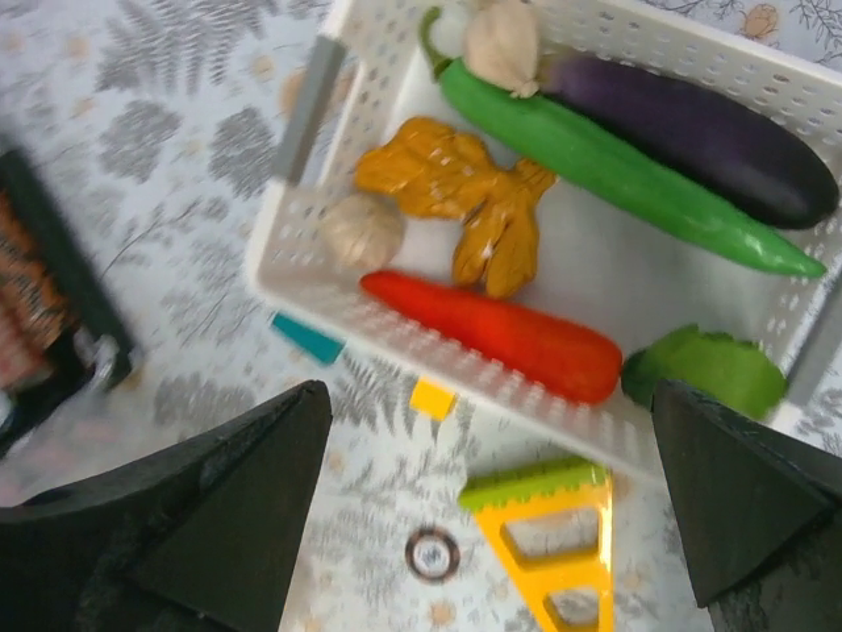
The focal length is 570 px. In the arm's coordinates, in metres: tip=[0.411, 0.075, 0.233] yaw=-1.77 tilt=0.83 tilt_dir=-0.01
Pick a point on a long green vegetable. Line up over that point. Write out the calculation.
Long green vegetable: at (542, 131)
Where the gripper would land: (556, 334)
Gap right in the picture ~ -0.007 m
Gap up in the picture ~ 0.115 m
Picture right, in the arm's axes = (cos(yaw), sin(yaw)) = (cos(-1.77), sin(-1.77)) = (-0.198, -0.980)
Picture up, in the arm's axes = (-sin(yaw), cos(yaw)) = (0.980, -0.198)
Move = gap right * picture right + gap up * picture up = -0.007 * (-0.198, -0.980) + 0.115 * (0.980, -0.198) = (0.114, -0.016) m
New position = tip + move = (0.411, 0.075) + (0.114, -0.016) = (0.525, 0.059) m
Length of the move = sqrt(0.114**2 + (-0.016)**2) = 0.115 m
Lined up already (within 0.02 m)? 0.115 >= 0.02, so no
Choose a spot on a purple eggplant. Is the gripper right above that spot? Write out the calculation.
Purple eggplant: at (721, 144)
Where the gripper would land: (556, 334)
Gap right in the picture ~ 0.087 m
Gap up in the picture ~ 0.102 m
Picture right, in the arm's axes = (cos(yaw), sin(yaw)) = (cos(-1.77), sin(-1.77)) = (-0.198, -0.980)
Picture up, in the arm's axes = (-sin(yaw), cos(yaw)) = (0.980, -0.198)
Move = gap right * picture right + gap up * picture up = 0.087 * (-0.198, -0.980) + 0.102 * (0.980, -0.198) = (0.083, -0.105) m
New position = tip + move = (0.411, 0.075) + (0.083, -0.105) = (0.494, -0.030) m
Length of the move = sqrt(0.083**2 + (-0.105)**2) = 0.134 m
Lined up (within 0.02 m)? 0.134 >= 0.02, so no
